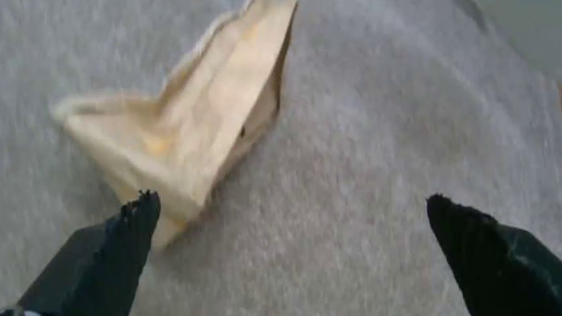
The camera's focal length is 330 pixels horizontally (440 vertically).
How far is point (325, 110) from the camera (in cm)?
31.0
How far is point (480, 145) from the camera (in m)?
0.419
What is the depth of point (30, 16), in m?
0.211
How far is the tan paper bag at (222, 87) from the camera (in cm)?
18.3
